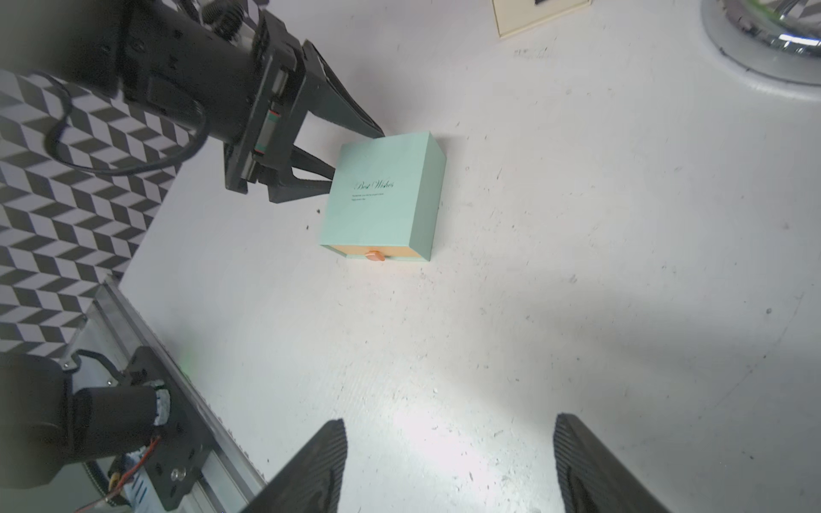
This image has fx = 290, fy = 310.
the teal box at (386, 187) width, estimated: 9.8 cm.
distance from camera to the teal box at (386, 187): 23.2 cm.
